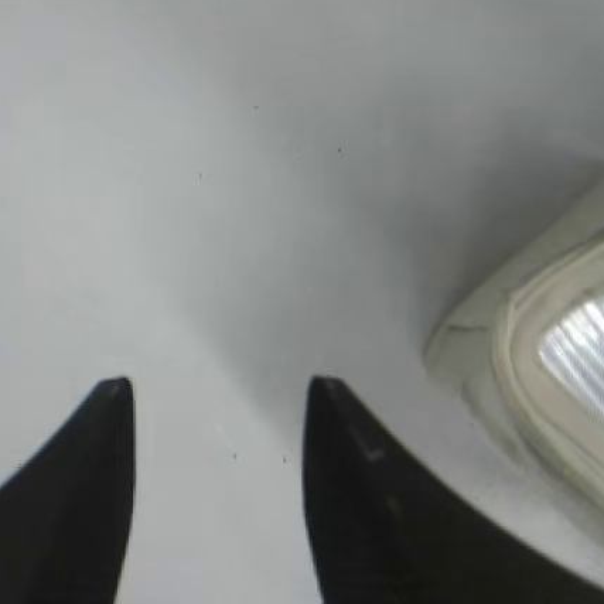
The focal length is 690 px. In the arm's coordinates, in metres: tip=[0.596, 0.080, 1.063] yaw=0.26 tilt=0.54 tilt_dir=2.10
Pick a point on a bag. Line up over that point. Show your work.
Bag: at (572, 350)
Where the gripper would land: (285, 369)
Gap right in the picture ≈ 0.110 m
Gap up in the picture ≈ 0.014 m
Picture right, in the arm's axes = (cos(yaw), sin(yaw)) = (cos(0.26), sin(0.26)) = (0.966, 0.257)
Picture up, in the arm's axes = (-sin(yaw), cos(yaw)) = (-0.257, 0.966)
Move = gap right * picture right + gap up * picture up = 0.110 * (0.966, 0.257) + 0.014 * (-0.257, 0.966) = (0.103, 0.042) m
Goal = tip + move = (0.596, 0.080) + (0.103, 0.042) = (0.699, 0.122) m
Distance to move = sqrt(0.103^2 + 0.042^2) = 0.111 m
Already lined up (within 0.02 m)? 0.111 >= 0.02, so no
